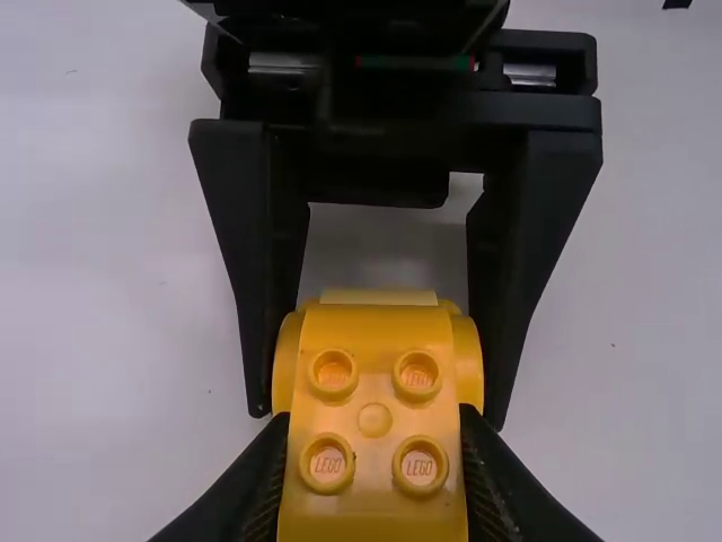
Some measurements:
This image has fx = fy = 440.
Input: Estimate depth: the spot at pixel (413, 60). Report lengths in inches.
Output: About 4.0 inches
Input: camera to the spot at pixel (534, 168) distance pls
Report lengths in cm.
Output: About 10.1 centimeters
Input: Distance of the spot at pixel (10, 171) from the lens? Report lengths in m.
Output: About 0.188 meters
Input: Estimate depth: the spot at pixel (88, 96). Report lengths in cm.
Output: About 21.5 centimeters
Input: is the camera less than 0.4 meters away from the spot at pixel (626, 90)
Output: Yes
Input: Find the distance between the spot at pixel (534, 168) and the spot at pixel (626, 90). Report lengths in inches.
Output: About 6.4 inches
